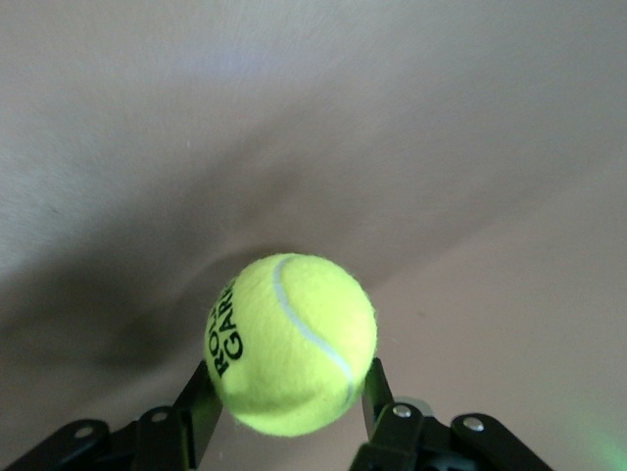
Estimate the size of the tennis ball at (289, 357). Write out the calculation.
Actual size ~ 7.0 cm
Edges: (289, 254), (289, 436)
Apparent size = 436 - 254 = 182 px
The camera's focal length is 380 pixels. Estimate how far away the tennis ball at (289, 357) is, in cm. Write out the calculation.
Distance from the camera = focal length * actual size / apparent size = 380 * 7.0 / 182 = 14.6 cm
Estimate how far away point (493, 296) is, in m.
0.229
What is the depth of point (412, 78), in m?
0.170
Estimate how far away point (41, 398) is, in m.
0.203
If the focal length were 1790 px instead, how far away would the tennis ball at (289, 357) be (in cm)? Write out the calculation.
Distance from the camera = focal length * actual size / apparent size = 1790 * 7.0 / 182 = 68.8 cm
